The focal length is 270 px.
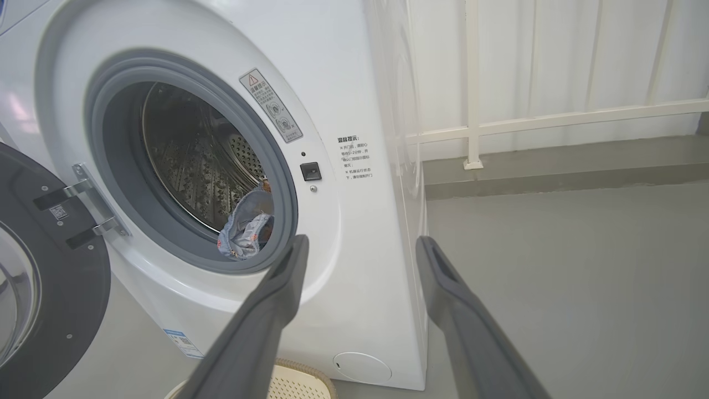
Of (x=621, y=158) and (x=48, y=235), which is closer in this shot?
(x=48, y=235)

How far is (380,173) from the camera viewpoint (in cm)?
28.3

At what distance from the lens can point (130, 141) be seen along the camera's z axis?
1.415 ft

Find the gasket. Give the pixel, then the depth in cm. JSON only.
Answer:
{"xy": [283, 183], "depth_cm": 34.0}

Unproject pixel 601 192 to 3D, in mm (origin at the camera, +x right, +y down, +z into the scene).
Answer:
(880, -108, 930)

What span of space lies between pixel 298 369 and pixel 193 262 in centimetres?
26.4

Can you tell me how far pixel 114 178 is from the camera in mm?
418

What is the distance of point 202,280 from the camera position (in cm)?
50.5

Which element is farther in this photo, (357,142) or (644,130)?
(644,130)

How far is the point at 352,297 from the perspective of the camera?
0.399 metres

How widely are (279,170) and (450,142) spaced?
103.2cm

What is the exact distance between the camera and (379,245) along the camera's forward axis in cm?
33.5

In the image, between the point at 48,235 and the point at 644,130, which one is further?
the point at 644,130

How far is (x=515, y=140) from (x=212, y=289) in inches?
49.48

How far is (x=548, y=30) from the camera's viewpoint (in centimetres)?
88.6

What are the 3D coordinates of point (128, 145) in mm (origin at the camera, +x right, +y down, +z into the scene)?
(-362, -124, 429)

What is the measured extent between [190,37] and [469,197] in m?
1.044

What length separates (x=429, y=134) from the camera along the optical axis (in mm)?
1138
